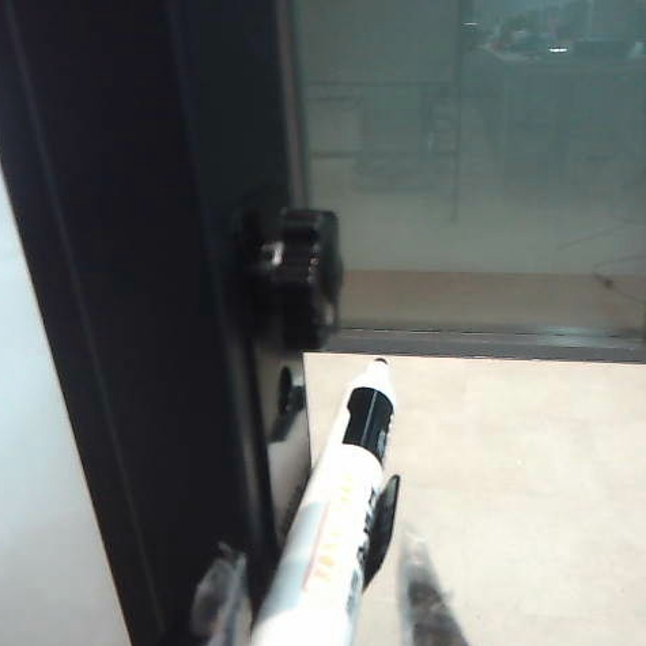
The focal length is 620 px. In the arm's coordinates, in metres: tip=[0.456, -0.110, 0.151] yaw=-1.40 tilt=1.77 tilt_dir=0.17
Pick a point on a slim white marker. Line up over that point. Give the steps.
Slim white marker: pixel (333, 532)
Where the gripper would land: (324, 585)
Offset right in the picture ~ 0.001 m
Offset up in the picture ~ 0.012 m
Picture right, in the arm's axes = (cos(yaw), sin(yaw)) = (cos(-1.40), sin(-1.40)) = (0.170, -0.985)
Picture up, in the arm's axes = (-sin(yaw), cos(yaw)) = (0.985, 0.170)
Move = offset right * picture right + offset up * picture up = 0.001 * (0.170, -0.985) + 0.012 * (0.985, 0.170) = (0.012, 0.001) m
Target = tip + move = (0.456, -0.110) + (0.012, 0.001) = (0.468, -0.109) m
Length of the move = sqrt(0.012**2 + 0.001**2) = 0.012 m
Lined up to begin with (within 0.02 m)? 0.012 < 0.02, so yes
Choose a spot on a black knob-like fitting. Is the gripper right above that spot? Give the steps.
Black knob-like fitting: pixel (294, 265)
Where the gripper would land: (324, 585)
Offset right in the picture ~ -0.004 m
Offset up in the picture ~ 0.011 m
Picture right, in the arm's axes = (cos(yaw), sin(yaw)) = (cos(-1.40), sin(-1.40)) = (0.170, -0.985)
Picture up, in the arm's axes = (-sin(yaw), cos(yaw)) = (0.985, 0.170)
Move = offset right * picture right + offset up * picture up = -0.004 * (0.170, -0.985) + 0.011 * (0.985, 0.170) = (0.010, 0.006) m
Target = tip + move = (0.456, -0.110) + (0.010, 0.006) = (0.466, -0.104) m
Length of the move = sqrt(0.010**2 + 0.006**2) = 0.012 m
Lined up (within 0.02 m)? 0.012 < 0.02, so yes
